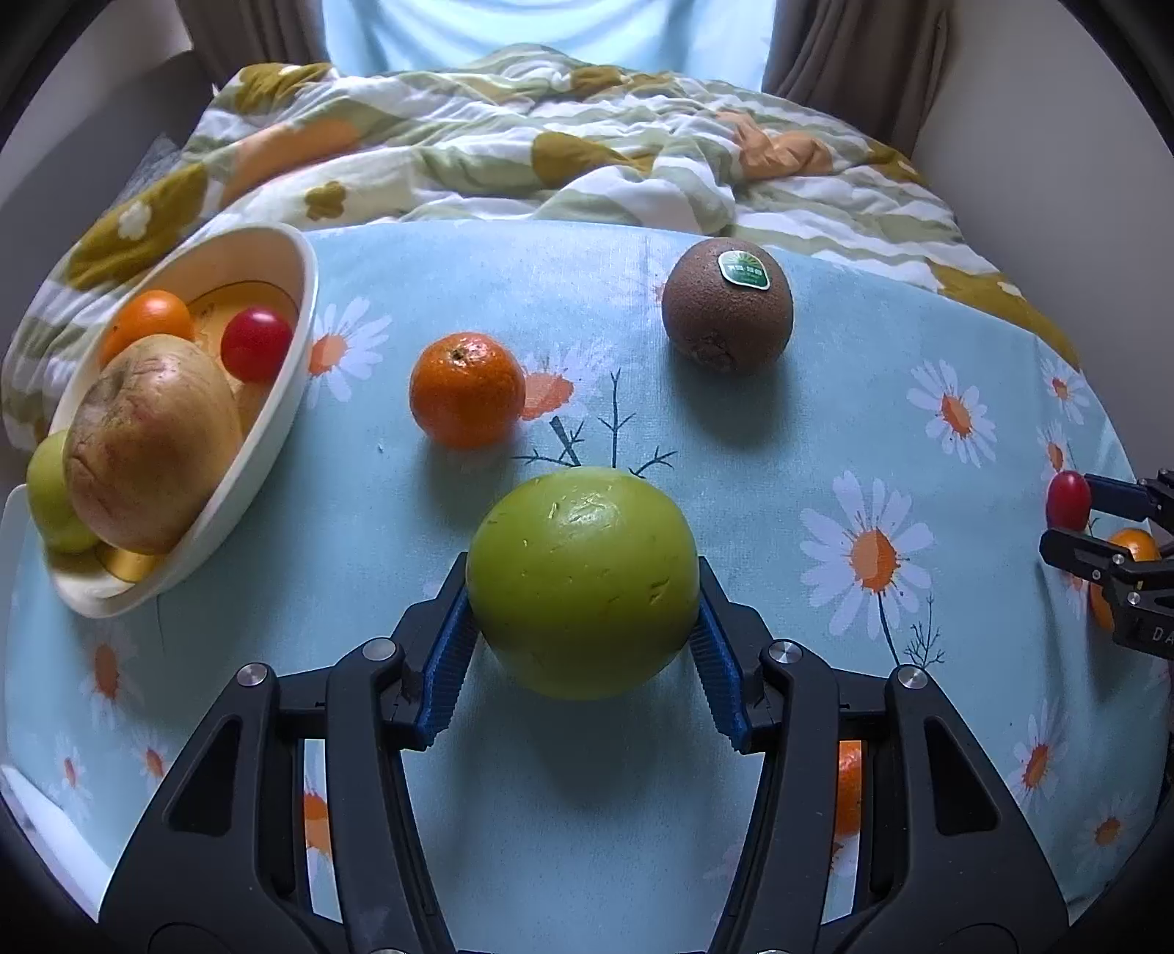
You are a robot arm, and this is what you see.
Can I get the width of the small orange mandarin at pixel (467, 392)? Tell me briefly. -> Close to 36 mm.
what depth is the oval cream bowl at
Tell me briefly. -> 171 mm, roughly.
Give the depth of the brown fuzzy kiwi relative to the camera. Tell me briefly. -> I'd estimate 140 mm.
